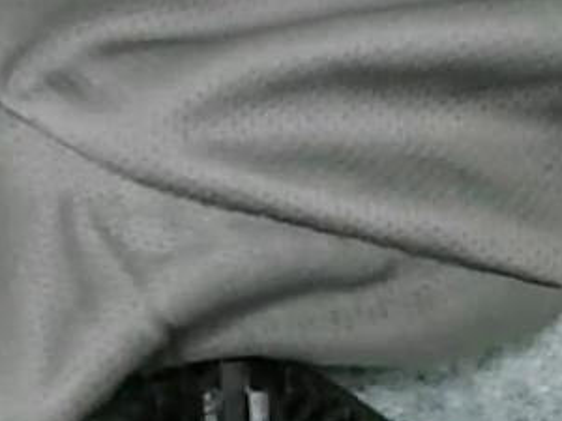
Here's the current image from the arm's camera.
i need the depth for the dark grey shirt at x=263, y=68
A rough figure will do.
13 centimetres
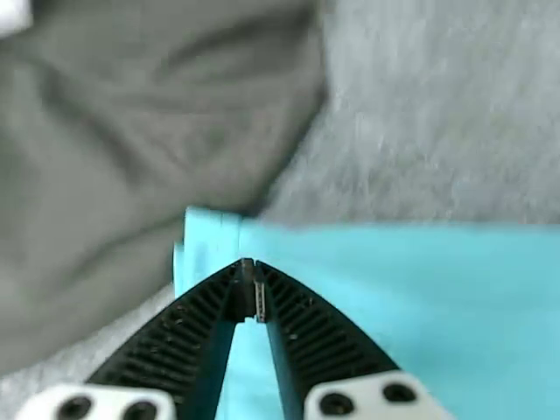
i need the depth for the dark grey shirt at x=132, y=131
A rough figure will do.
15 centimetres
